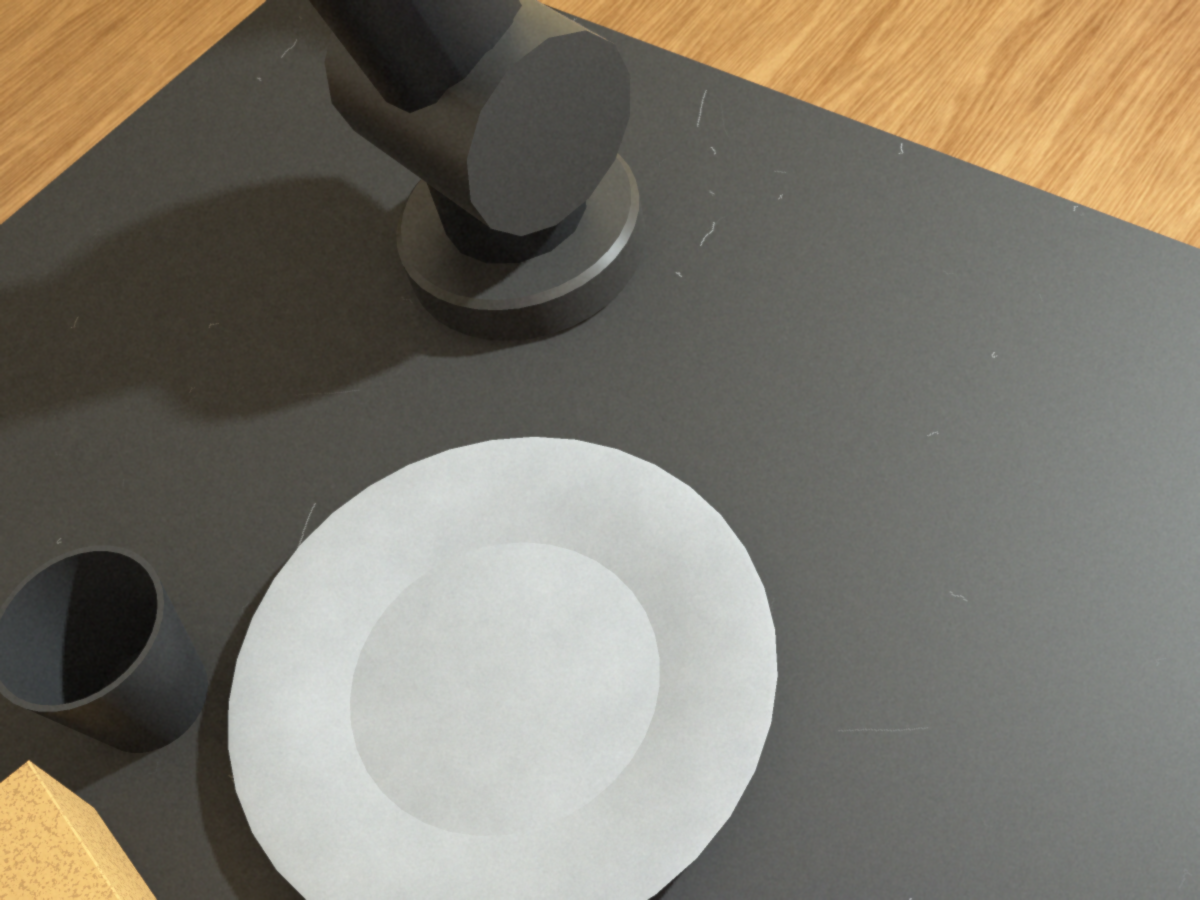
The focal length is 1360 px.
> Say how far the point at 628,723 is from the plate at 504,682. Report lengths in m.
0.065
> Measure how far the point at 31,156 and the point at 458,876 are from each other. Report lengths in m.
1.935
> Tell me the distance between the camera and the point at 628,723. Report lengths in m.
0.627
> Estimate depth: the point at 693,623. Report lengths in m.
0.643
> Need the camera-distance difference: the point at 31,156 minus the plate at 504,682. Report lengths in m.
1.547
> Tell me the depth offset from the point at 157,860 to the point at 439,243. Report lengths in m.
0.146
